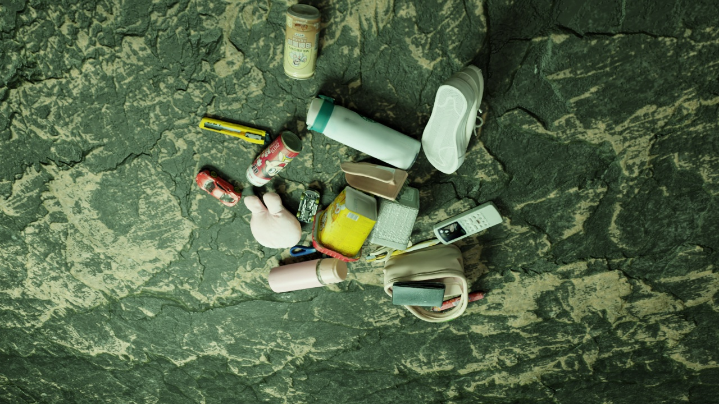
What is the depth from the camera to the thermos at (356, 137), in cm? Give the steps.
Opposite edges: (308, 108), (417, 156)
Physical size across the line of sight ≈ 23.0 cm
Size in pixels = √((417 − 308)² + (156 − 108)²) = 119 px
Focal length ≈ 520 px
Depth = focal length × physical size ÷ size in pixels = 520 × 23.0 ÷ 119 = 100.5 cm
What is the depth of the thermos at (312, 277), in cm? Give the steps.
Opposite edges: (267, 281), (347, 267)
Physical size across the line of sight ≈ 19.7 cm
Size in pixels = √((347 − 267)² + (281 − 267)²) = 81 px
Depth = focal length × physical size ÷ size in pixels = 520 × 19.7 ÷ 81 = 126.5 cm
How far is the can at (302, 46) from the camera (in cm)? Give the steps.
Opposite edges: (304, 4), (299, 79)
Physical size across the line of sight ≈ 13.2 cm
Size in pixels = √((304 − 299)² + (79 − 4)²) = 75 px
Depth = focal length × physical size ÷ size in pixels = 520 × 13.2 ÷ 75 = 91.5 cm
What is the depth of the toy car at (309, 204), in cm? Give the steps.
Opposite edges: (311, 189), (305, 222)
Physical size across the line of sight ≈ 7.5 cm
Size in pixels = √((311 − 305)² + (222 − 189)²) = 34 px
Depth = focal length × physical size ÷ size in pixels = 520 × 7.5 ÷ 34 = 114.7 cm
